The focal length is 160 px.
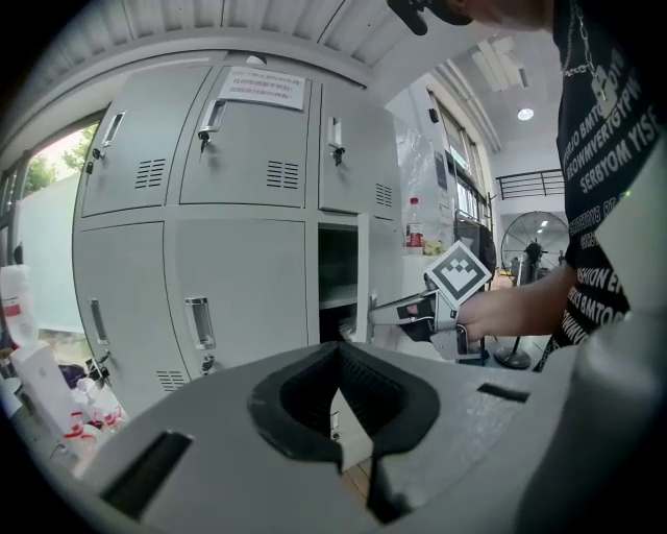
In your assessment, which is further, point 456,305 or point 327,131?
point 327,131

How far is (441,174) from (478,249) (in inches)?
36.78

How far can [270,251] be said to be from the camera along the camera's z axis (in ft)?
1.020

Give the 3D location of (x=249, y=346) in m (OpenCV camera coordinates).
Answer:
(-0.187, 0.177, 0.298)

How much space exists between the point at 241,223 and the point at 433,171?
0.940 m

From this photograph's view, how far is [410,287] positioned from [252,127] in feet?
2.090

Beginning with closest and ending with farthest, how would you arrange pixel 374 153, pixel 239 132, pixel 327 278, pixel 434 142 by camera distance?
1. pixel 239 132
2. pixel 374 153
3. pixel 327 278
4. pixel 434 142

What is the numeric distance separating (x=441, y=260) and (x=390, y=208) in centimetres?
31.8

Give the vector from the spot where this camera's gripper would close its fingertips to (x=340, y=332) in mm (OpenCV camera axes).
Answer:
(13, 213, 495)

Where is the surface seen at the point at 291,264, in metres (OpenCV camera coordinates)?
(-0.095, -0.004, 0.334)

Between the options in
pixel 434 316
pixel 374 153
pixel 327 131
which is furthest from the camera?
pixel 374 153

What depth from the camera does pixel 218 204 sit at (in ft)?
0.839

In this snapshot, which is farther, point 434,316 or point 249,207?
point 249,207

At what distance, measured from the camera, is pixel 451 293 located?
6.88 inches

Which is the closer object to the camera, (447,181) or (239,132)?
(239,132)

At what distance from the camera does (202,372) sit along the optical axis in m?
0.225

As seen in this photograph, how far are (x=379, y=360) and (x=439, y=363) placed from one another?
31mm

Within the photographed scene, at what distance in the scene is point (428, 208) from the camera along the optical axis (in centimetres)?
68.1

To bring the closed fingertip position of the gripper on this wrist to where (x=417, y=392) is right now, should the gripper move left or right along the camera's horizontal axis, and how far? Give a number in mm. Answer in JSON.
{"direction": "right", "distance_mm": 23}

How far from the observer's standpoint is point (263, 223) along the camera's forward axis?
300mm

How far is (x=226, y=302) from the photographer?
0.898 feet

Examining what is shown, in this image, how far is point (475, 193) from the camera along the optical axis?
2694 millimetres

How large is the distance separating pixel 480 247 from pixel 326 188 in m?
1.959

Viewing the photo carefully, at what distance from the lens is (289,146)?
12.05 inches

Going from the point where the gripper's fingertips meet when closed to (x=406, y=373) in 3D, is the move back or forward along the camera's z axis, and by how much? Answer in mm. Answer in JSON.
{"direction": "back", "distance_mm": 51}

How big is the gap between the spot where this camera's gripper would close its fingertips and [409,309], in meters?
0.155

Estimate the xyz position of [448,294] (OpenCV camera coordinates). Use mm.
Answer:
(147, 37, 177)
